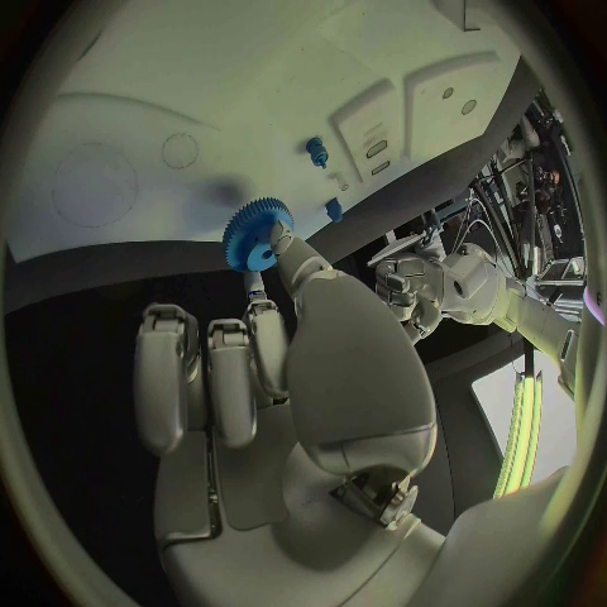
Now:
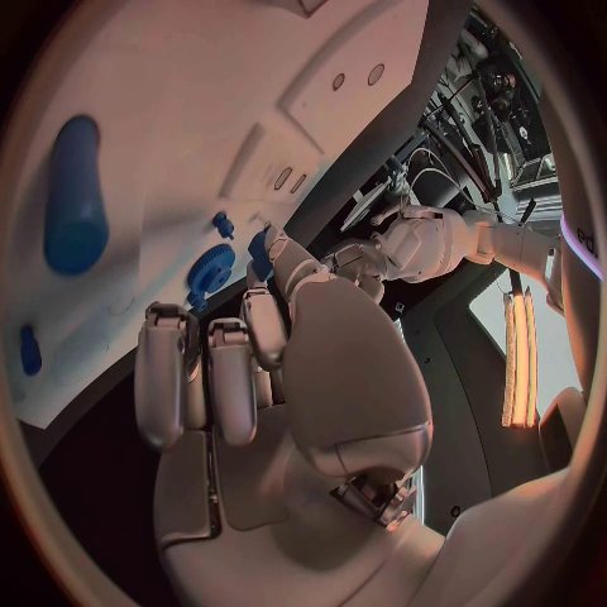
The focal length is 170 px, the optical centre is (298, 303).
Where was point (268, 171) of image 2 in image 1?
[374, 130]
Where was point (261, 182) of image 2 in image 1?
[364, 135]
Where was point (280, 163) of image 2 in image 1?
[384, 130]
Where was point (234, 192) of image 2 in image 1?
[345, 124]
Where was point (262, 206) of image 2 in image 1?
[346, 168]
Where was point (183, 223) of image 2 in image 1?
[291, 115]
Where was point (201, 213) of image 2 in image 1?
[309, 121]
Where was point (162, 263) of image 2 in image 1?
[246, 143]
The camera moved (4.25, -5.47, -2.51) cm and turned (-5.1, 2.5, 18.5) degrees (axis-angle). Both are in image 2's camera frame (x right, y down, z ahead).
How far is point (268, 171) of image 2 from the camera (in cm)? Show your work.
Match in image 1: (374, 130)
Lens distortion: too large to triangulate
Depth by eye: about 12.4 cm
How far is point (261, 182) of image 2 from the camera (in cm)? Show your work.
Match in image 1: (364, 135)
Lens distortion: too large to triangulate
Depth by eye: about 13.0 cm
